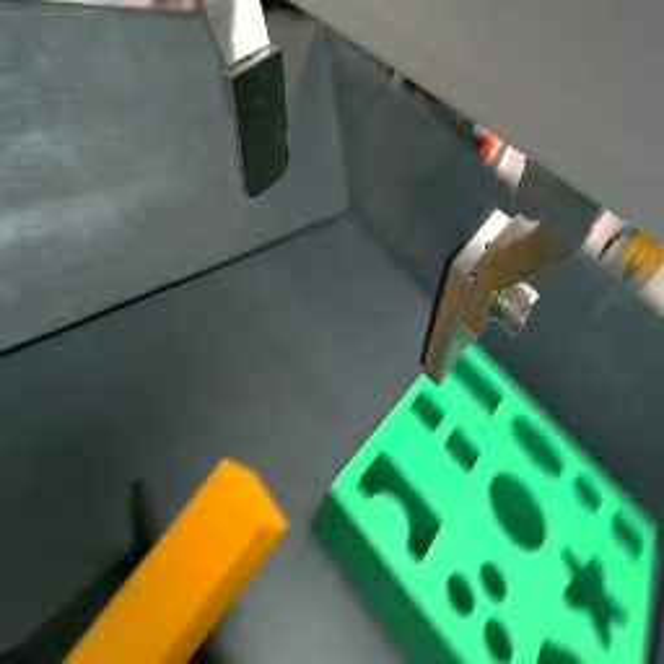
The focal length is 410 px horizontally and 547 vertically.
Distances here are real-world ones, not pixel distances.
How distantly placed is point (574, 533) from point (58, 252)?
484 millimetres

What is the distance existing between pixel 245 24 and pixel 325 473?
0.288 m

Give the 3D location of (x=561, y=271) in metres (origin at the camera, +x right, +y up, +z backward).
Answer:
(0.272, 0.053, -0.461)

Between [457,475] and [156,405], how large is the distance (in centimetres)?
26.1

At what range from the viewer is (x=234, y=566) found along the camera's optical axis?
0.596 ft

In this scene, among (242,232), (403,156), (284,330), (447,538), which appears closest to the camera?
(447,538)

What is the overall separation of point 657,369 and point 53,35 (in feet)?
2.086

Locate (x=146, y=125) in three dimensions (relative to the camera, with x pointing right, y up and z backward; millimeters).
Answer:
(-180, 157, -407)

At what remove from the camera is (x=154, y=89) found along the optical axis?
415 millimetres

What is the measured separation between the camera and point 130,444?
0.322 meters

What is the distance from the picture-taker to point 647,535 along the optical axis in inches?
14.69

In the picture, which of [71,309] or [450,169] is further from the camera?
[450,169]

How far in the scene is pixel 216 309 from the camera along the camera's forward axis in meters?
0.427

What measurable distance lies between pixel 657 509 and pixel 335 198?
0.477 meters

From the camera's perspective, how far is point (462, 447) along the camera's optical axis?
375 mm

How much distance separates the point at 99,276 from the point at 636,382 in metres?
0.553

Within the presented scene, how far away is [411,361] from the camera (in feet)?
1.564

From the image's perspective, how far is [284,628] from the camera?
285mm

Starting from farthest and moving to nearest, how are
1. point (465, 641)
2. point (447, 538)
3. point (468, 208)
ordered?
point (468, 208)
point (447, 538)
point (465, 641)

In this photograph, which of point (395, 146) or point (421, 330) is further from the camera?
point (395, 146)

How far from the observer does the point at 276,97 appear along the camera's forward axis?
14.8 centimetres

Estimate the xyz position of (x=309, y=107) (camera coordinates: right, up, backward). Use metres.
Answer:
(-0.020, 0.235, -0.563)

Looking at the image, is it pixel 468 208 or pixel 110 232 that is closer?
pixel 110 232
